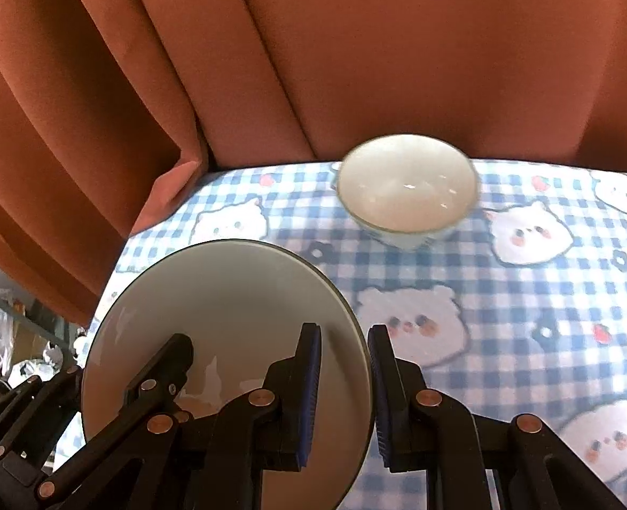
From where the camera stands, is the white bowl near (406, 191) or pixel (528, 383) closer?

Pixel (528, 383)

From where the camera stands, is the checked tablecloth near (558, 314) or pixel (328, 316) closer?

Pixel (328, 316)

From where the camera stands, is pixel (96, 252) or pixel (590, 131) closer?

Pixel (590, 131)

